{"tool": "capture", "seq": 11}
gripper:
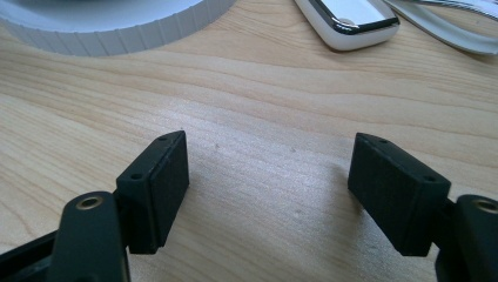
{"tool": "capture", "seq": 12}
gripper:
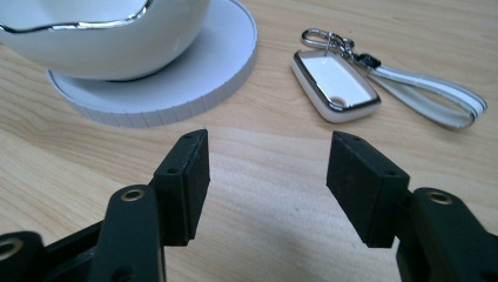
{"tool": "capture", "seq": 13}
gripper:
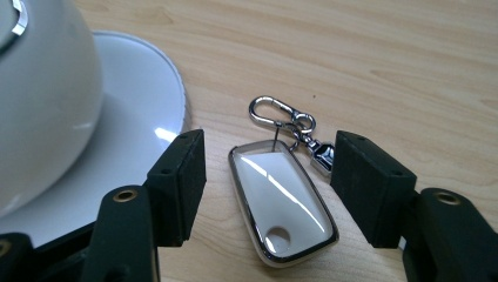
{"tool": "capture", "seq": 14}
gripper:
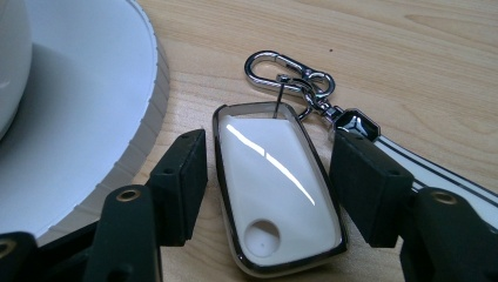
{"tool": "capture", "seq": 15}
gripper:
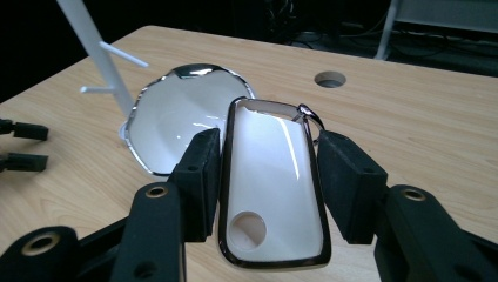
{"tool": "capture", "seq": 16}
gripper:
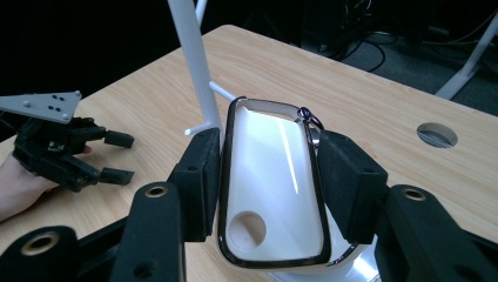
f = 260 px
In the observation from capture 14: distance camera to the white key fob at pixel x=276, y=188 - 8.0 cm
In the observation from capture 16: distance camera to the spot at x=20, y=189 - 31.6 cm
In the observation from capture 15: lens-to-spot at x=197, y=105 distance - 30.5 cm
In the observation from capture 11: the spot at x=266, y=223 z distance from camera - 9.8 cm
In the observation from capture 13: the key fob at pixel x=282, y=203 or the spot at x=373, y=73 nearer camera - the key fob at pixel x=282, y=203
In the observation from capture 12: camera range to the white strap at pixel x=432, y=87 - 16.8 cm
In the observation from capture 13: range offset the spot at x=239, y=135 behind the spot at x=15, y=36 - 8.6 cm
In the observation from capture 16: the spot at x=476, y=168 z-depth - 31.5 cm
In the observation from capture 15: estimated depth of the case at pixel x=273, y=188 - 9.7 cm
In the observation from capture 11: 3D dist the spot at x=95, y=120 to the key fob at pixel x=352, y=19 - 13.6 cm
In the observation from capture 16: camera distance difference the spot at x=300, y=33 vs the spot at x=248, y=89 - 99.4 cm
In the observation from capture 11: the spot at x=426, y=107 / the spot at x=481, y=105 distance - 2.7 cm
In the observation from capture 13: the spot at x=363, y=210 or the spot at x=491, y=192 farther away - the spot at x=491, y=192
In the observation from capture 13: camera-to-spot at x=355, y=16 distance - 22.4 cm
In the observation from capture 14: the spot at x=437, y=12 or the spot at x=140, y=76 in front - the spot at x=140, y=76
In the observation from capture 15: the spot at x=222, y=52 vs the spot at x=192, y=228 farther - the spot at x=222, y=52
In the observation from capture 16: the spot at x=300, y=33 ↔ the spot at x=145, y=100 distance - 122.1 cm
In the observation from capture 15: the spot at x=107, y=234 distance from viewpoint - 6.7 cm
